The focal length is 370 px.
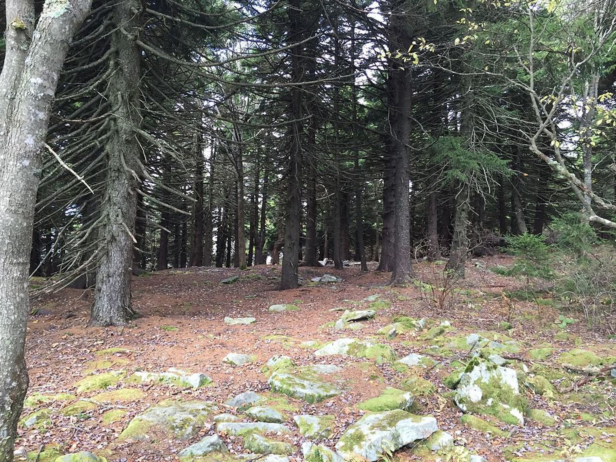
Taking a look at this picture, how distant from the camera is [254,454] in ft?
10.6

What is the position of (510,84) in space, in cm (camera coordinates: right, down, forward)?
(350, -252, 641)

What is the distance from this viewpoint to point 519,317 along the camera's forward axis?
7605 millimetres

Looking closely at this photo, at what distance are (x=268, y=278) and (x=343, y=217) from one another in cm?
697

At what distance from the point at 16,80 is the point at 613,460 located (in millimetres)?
5707

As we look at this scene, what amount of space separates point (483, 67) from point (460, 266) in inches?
200

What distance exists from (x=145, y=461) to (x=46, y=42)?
11.2ft

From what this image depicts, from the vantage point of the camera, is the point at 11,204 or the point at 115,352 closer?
the point at 11,204

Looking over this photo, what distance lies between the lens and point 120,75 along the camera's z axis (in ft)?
24.3

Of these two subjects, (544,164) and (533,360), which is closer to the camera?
(533,360)

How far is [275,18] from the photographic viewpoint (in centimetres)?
1158

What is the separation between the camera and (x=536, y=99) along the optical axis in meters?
4.93

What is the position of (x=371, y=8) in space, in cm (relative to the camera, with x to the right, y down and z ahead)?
(177, -625, 1041)

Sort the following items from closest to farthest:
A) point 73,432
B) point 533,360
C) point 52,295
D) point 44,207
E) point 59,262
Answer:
1. point 73,432
2. point 533,360
3. point 44,207
4. point 52,295
5. point 59,262

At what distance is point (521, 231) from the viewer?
18.9 meters

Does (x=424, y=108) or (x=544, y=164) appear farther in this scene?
(x=544, y=164)

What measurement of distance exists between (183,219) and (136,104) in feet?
51.6

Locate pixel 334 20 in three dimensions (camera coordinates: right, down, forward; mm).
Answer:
(763, -6025, 10641)

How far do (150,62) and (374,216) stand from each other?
20.1 metres

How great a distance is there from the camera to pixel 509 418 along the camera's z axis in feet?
13.0

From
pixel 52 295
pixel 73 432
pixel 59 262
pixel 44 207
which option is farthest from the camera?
pixel 59 262

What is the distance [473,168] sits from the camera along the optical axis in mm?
10367

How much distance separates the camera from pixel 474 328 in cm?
694
